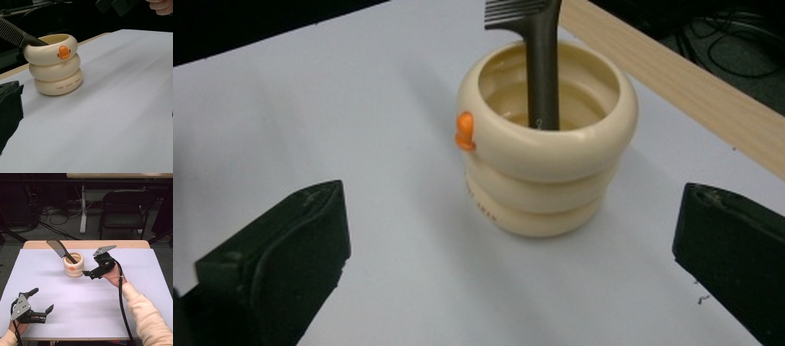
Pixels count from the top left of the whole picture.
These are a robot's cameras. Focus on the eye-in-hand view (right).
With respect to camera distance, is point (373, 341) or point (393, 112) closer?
point (373, 341)

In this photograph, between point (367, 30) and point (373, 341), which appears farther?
point (367, 30)

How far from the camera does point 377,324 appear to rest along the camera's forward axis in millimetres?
208

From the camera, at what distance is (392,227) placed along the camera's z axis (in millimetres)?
248

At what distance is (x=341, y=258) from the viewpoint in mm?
78

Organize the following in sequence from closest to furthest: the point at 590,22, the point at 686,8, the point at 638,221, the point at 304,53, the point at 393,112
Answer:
1. the point at 638,221
2. the point at 393,112
3. the point at 304,53
4. the point at 590,22
5. the point at 686,8

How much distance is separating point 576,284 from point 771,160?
222 millimetres

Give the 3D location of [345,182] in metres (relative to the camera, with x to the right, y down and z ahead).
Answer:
(-0.108, 0.008, 0.274)

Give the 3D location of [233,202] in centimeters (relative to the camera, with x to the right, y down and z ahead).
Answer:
(-19.5, 2.3, 26.8)

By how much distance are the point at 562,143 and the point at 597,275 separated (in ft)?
0.346

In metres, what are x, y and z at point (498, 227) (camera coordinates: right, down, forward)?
(0.015, 0.039, 0.243)

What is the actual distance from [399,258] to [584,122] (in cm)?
15.8

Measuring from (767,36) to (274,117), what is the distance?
1.834 m

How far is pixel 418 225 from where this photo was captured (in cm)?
24.8

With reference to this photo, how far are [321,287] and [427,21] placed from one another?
40.6 centimetres

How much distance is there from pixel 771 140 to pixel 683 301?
20.3cm

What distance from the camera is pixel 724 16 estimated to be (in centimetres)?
150.7

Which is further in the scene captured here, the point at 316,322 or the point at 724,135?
the point at 724,135

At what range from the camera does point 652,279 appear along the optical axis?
8.46 inches

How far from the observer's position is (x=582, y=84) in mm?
220

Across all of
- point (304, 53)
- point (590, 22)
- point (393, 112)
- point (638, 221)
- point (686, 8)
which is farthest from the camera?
point (686, 8)

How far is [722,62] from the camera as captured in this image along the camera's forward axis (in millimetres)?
1341

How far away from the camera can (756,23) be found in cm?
144.1
